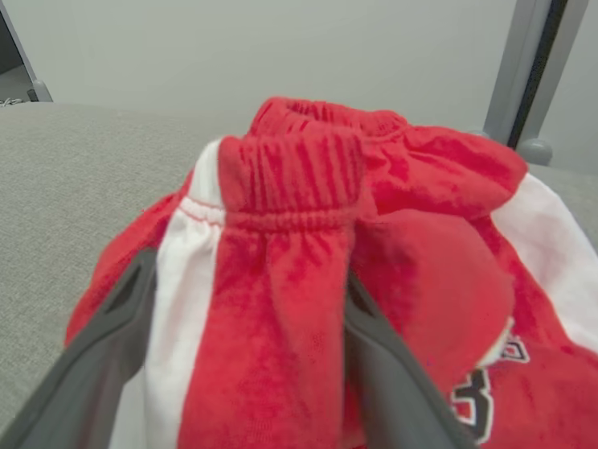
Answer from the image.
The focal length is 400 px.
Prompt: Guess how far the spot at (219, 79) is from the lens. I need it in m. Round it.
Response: It's roughly 0.69 m from the lens.

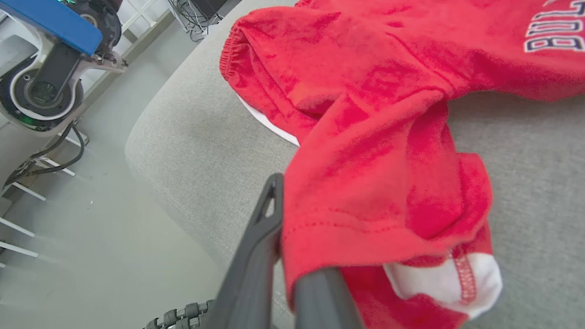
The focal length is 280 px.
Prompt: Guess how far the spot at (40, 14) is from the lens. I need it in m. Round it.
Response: It's roughly 0.17 m from the lens.

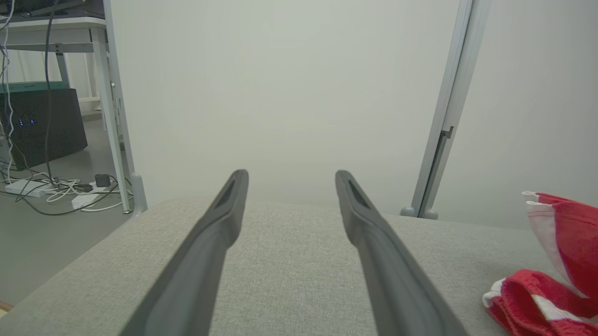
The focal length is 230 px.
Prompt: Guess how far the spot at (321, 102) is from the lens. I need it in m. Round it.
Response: It's roughly 0.67 m from the lens.

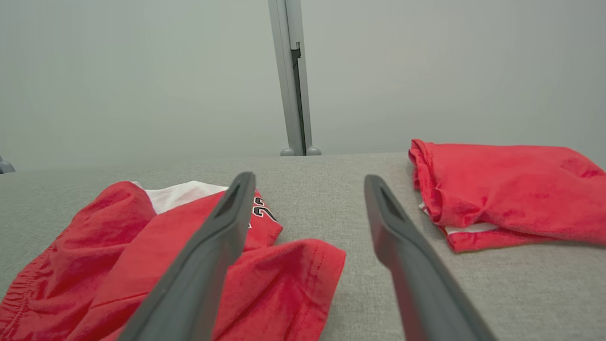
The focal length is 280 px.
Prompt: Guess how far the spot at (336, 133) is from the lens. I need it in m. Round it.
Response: It's roughly 0.71 m from the lens.

